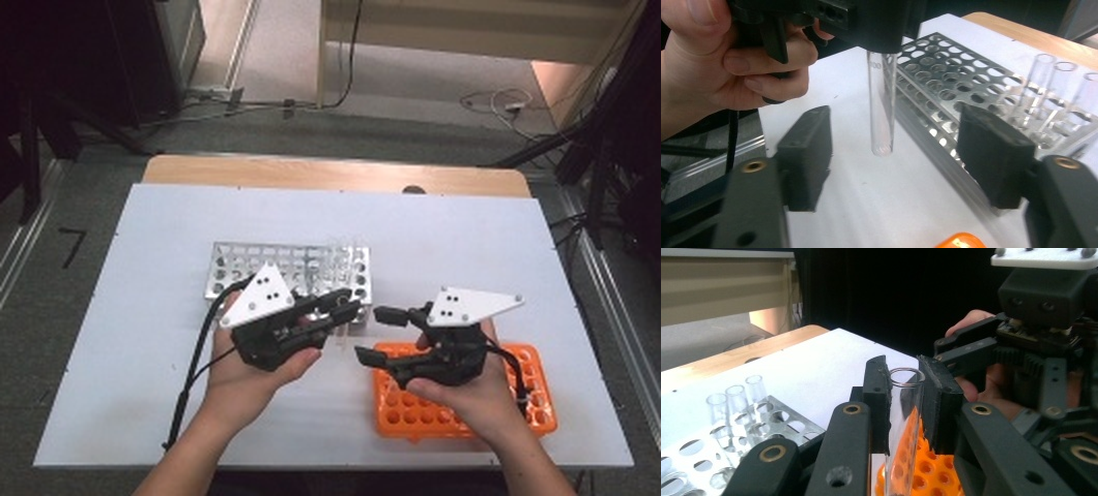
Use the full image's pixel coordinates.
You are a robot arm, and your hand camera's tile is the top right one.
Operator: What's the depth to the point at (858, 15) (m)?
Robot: 0.087 m
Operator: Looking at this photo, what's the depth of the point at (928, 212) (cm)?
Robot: 23.1 cm
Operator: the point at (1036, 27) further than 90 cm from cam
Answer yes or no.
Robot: Yes
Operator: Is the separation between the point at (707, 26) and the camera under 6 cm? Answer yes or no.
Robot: No
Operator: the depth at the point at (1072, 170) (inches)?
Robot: 2.5 in
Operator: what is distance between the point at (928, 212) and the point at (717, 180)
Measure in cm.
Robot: 33.0 cm
